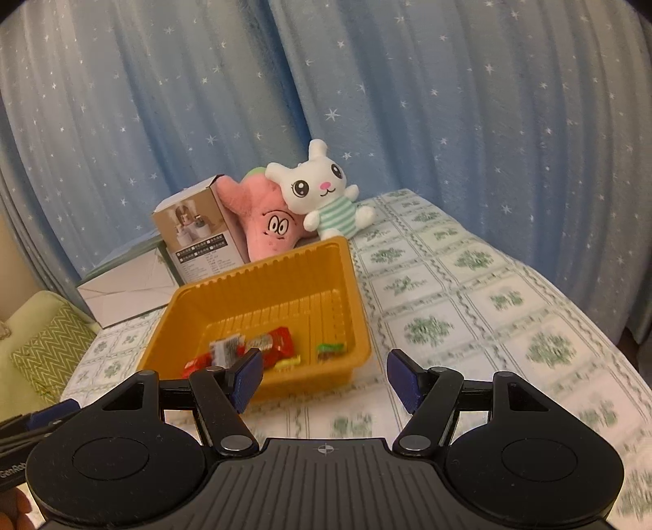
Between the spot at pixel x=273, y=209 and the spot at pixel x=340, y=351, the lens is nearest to the spot at pixel x=340, y=351.
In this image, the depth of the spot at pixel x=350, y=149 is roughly 647 mm.
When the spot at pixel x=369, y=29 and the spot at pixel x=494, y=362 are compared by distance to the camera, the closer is the spot at pixel x=494, y=362.
